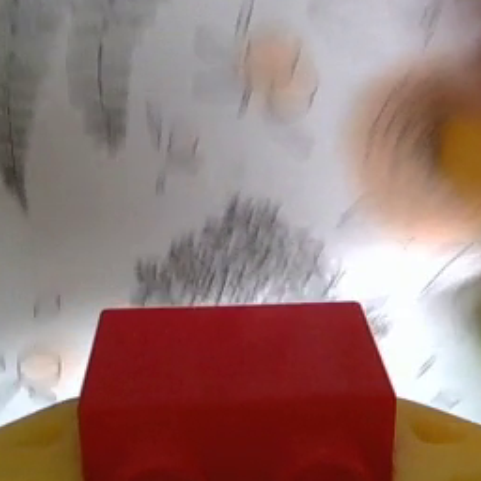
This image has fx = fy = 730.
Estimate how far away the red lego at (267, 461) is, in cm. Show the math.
True span ≈ 3.0 cm
Edges: (83, 461), (391, 461)
Span in the image = 391 - 83 = 308 px
Distance = focal length * true span / span in the image = 730 * 3.0 / 308 = 7.1 cm
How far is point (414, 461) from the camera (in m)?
0.073
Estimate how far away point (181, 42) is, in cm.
14.8
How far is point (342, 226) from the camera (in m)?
0.156
